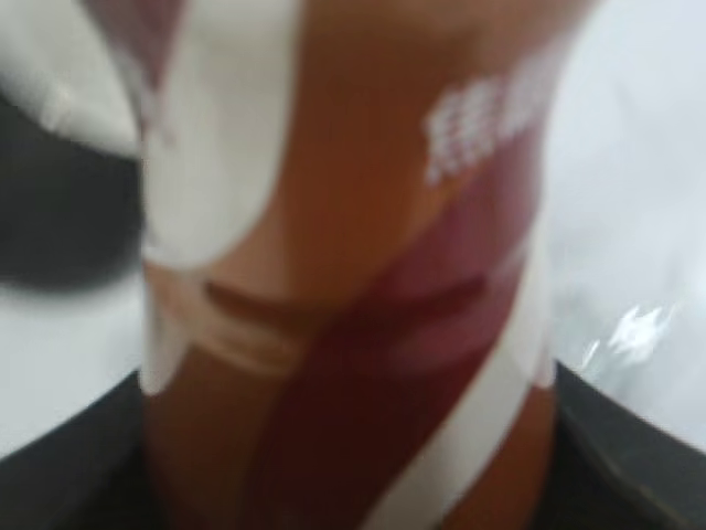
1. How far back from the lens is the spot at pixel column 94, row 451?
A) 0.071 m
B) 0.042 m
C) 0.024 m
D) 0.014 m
A) 0.071 m
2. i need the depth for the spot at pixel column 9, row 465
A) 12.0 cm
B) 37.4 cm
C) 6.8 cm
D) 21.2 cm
C) 6.8 cm
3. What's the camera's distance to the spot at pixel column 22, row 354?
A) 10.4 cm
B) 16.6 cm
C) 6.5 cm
B) 16.6 cm
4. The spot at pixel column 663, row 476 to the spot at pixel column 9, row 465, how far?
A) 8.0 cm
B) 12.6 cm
A) 8.0 cm
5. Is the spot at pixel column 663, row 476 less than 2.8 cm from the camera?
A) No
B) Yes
A) No
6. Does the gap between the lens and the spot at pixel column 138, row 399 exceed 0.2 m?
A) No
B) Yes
A) No
